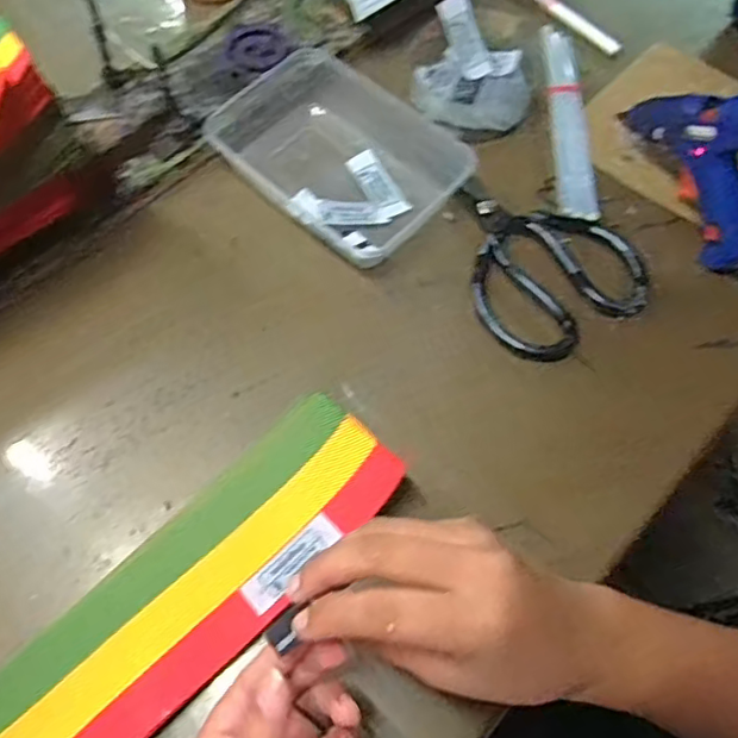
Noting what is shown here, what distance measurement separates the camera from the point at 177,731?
353 millimetres

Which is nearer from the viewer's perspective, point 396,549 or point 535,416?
point 396,549

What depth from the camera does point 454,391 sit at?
46.4 centimetres

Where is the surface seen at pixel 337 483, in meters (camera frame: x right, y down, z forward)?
(-0.021, 0.067, 0.399)

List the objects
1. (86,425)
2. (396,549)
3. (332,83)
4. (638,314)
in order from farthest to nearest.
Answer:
(332,83) > (638,314) > (86,425) > (396,549)

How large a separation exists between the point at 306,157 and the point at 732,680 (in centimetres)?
42.7

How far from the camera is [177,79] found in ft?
1.786

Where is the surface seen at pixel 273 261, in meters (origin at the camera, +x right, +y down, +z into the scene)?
(-0.072, -0.077, 0.498)

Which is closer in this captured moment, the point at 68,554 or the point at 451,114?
the point at 68,554

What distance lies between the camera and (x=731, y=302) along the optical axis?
489mm

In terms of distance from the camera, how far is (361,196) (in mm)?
519

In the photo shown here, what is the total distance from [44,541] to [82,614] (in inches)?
2.33

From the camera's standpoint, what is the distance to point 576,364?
0.468 meters

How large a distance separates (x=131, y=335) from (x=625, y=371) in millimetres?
328

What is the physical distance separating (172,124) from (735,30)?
1.514 ft

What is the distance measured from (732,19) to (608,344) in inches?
12.84

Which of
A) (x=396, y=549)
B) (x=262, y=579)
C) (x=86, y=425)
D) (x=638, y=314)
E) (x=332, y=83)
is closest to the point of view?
(x=396, y=549)

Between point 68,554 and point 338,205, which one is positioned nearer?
point 68,554

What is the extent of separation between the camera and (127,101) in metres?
0.501

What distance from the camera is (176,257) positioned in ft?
1.619

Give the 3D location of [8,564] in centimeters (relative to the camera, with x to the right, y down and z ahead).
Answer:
(-21.7, 11.7, 38.9)

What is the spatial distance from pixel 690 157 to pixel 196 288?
0.342m

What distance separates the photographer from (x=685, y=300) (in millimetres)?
492
